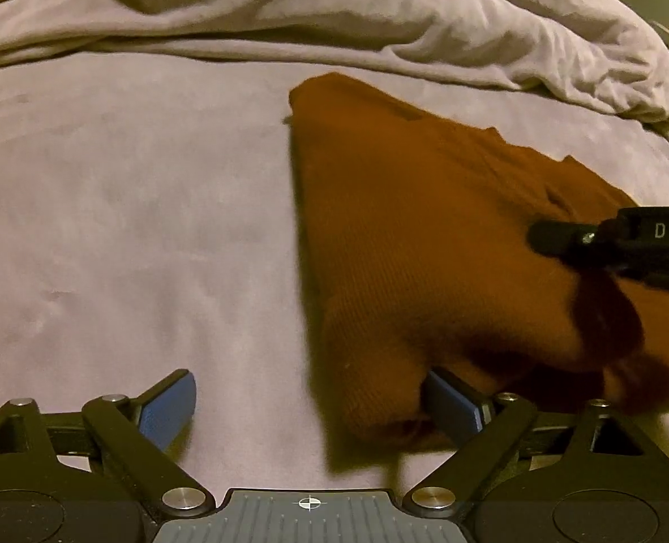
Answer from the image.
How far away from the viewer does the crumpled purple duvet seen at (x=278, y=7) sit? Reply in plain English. 38.8 cm from the camera.
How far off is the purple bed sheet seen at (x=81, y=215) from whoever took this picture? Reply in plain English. That's 22.8 cm.
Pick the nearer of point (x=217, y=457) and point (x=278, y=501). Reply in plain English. The nearer one is point (x=278, y=501).
